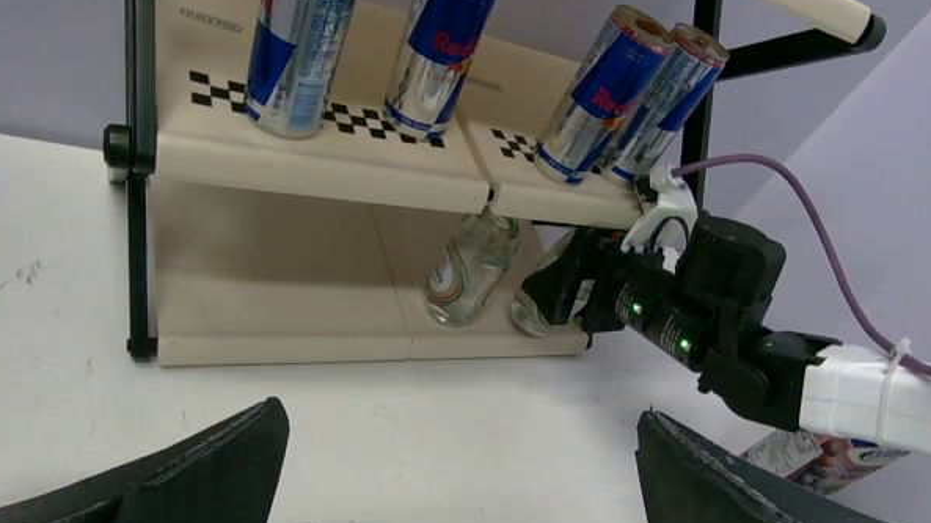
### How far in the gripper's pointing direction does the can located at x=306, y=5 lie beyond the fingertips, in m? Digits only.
0.296

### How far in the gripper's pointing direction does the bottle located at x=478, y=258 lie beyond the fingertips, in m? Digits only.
0.353

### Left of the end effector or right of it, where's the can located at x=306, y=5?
left

